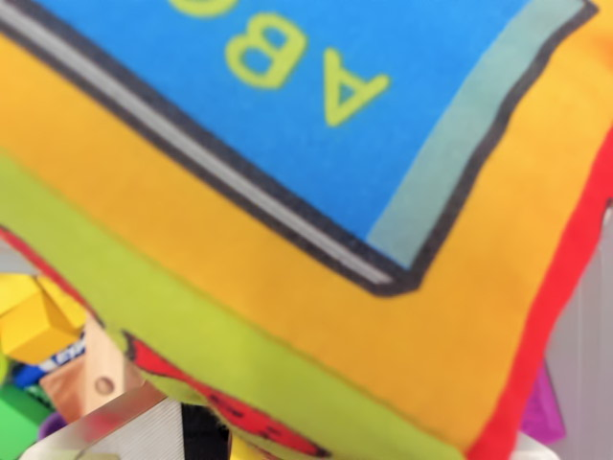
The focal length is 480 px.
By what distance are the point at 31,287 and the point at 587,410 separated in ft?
1.249

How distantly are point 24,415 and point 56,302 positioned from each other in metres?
0.090

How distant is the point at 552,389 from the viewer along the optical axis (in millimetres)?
325

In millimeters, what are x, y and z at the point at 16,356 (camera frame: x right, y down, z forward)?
(-203, 85, 333)

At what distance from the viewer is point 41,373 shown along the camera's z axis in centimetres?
35.5

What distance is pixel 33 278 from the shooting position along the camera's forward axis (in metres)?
0.331

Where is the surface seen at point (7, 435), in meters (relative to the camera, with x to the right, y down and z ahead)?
(-0.221, 0.146, 0.350)

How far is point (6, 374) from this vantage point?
34.5 cm

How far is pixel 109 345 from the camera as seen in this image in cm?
31.3

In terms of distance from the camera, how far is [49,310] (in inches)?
12.84

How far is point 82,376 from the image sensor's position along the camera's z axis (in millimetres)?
323

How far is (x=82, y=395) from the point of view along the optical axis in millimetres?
329

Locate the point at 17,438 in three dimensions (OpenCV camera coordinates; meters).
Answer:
(-0.213, 0.149, 0.351)

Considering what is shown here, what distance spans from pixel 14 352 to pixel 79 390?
0.165 feet

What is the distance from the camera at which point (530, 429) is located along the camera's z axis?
0.315 meters

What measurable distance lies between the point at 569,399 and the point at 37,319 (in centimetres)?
35.5
